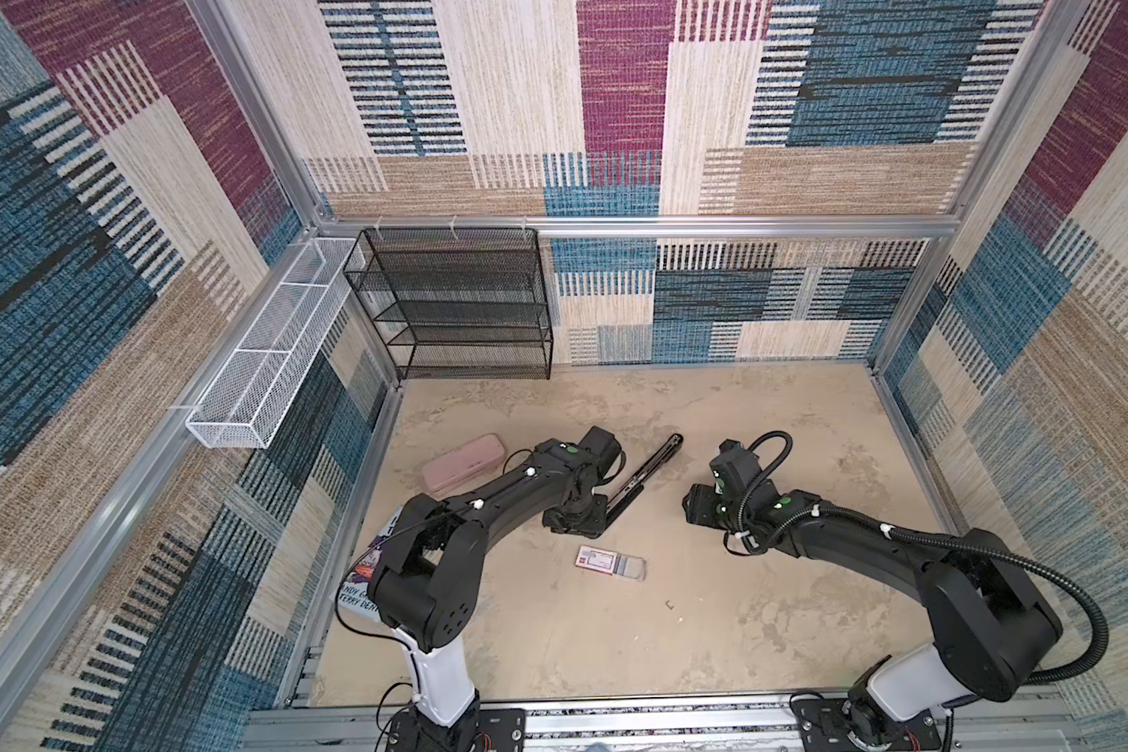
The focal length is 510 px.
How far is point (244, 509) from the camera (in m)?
0.768
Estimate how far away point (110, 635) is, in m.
0.560
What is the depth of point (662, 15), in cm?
72.9
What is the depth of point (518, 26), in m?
0.730
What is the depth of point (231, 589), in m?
0.739
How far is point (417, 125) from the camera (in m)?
0.836
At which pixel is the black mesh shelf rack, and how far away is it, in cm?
(447, 303), 112.5 cm
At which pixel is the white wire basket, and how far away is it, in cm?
(248, 401), 71.8 cm
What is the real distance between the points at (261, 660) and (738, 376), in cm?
106.9
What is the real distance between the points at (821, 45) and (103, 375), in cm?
103.6
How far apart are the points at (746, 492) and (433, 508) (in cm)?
41.4
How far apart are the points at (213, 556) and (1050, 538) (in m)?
1.243
